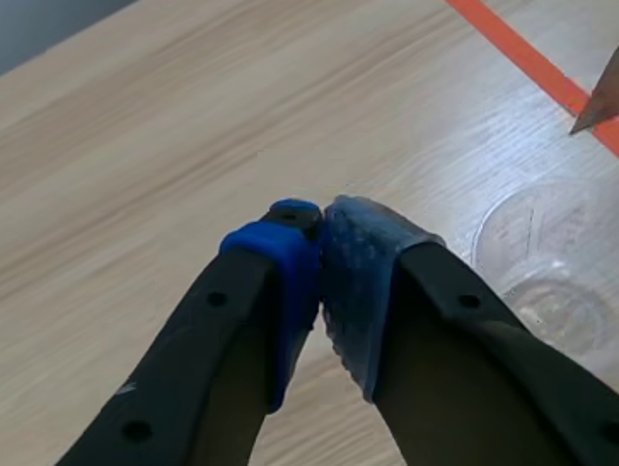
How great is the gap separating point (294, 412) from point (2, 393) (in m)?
0.199

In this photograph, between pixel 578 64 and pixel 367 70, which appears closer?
pixel 578 64

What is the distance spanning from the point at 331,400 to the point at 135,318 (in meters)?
0.145

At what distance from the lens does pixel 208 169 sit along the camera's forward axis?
1.622 feet

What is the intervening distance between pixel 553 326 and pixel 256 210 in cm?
20.4

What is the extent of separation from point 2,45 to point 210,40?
16.88 inches

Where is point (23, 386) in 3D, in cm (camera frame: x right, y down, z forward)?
(-19.0, 10.2, 43.7)

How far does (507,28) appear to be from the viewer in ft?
1.653

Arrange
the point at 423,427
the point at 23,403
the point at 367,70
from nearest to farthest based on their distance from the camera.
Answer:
the point at 423,427
the point at 23,403
the point at 367,70

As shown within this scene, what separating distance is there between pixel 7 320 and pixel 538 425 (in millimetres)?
464

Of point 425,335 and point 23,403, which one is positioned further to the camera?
point 23,403

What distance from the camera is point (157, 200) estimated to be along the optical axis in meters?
0.490

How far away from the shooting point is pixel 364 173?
1.530 feet

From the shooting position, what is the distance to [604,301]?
1.279ft

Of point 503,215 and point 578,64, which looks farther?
point 578,64

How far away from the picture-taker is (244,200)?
475 mm

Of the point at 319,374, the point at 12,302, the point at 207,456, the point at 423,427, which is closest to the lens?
the point at 207,456

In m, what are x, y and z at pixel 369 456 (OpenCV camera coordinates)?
(0.032, 0.122, 0.375)

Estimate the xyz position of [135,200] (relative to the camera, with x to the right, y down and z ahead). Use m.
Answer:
(-0.130, -0.024, 0.495)

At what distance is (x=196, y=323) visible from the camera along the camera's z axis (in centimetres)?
8.3

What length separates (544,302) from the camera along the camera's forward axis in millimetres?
395

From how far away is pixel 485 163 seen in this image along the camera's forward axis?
1.480 ft
